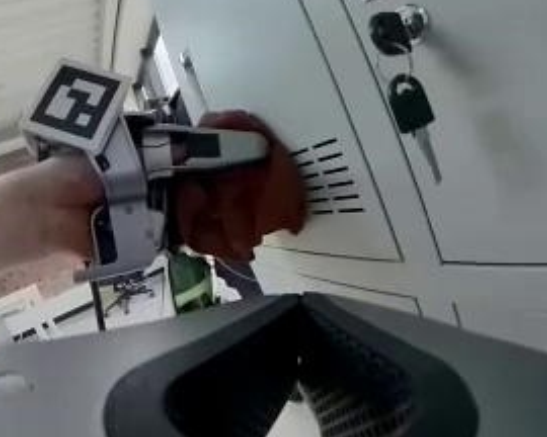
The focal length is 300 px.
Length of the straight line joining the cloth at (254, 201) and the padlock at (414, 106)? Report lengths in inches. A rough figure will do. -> Roughly 7 inches
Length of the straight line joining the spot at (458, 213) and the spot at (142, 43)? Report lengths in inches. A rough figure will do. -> Roughly 141 inches
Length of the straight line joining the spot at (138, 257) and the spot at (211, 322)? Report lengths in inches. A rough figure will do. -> Roughly 6 inches
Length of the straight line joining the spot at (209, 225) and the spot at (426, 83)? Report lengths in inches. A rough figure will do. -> Roughly 8 inches
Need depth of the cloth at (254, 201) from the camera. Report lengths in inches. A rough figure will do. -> Roughly 10 inches
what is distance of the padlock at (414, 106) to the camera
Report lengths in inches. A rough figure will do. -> Roughly 5 inches
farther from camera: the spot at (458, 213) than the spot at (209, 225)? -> No
